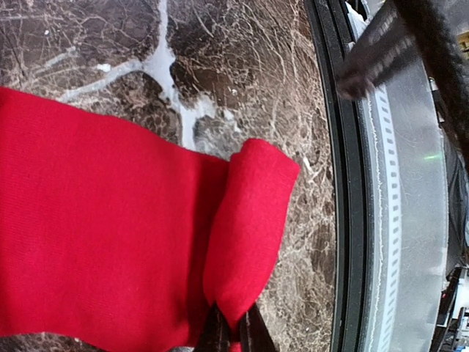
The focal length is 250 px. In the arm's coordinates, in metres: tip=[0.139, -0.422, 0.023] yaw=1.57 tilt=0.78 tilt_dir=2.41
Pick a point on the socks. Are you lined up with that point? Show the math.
Socks: pixel (110, 235)
Going straight down, the gripper lands at: (218, 300)
Error right in the picture ≈ -0.045 m
Error up in the picture ≈ 0.032 m
Picture right, in the arm's axes = (cos(yaw), sin(yaw)) = (cos(1.57), sin(1.57)) = (0.001, 1.000)
Picture up, in the arm's axes = (-sin(yaw), cos(yaw)) = (-1.000, 0.001)
Move = error right × picture right + error up × picture up = -0.045 × (0.001, 1.000) + 0.032 × (-1.000, 0.001) = (-0.032, -0.045) m
Target = tip + move = (0.139, -0.422) + (-0.032, -0.045) = (0.107, -0.467) m
Length of the move = √((-0.032)² + (-0.045)²) = 0.055 m
Lined up (within 0.02 m)? 0.055 ≥ 0.02, so no
